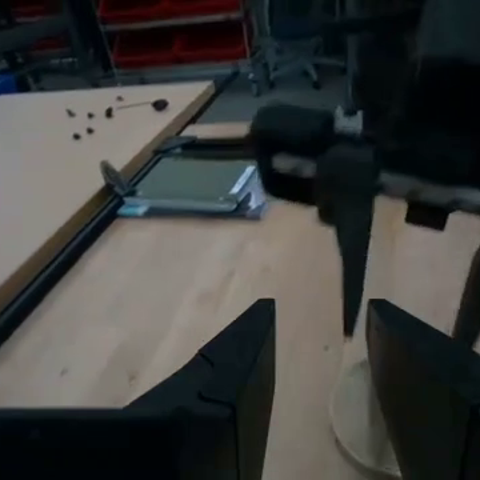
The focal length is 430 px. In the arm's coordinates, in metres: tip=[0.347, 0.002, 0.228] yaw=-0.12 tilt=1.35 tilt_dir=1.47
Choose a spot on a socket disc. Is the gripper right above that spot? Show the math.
Socket disc: pixel (356, 426)
Going straight down, the gripper lands: below the image
Offset right in the image ≈ 0.027 m
Offset up in the image ≈ 0.115 m
Image right, in the arm's axes = (cos(yaw), sin(yaw)) = (cos(-0.12), sin(-0.12)) = (0.993, -0.120)
Image up, in the arm's axes = (-sin(yaw), cos(yaw)) = (0.120, 0.993)
Move = offset right × image right + offset up × image up = 0.027 × (0.993, -0.120) + 0.115 × (0.120, 0.993) = (0.041, 0.111) m
New position = tip + move = (0.347, 0.002) + (0.041, 0.111) = (0.388, 0.113) m
Distance to move = √(0.041² + 0.111²) = 0.118 m
Lined up (within 0.02 m)? 0.118 ≥ 0.02, so no
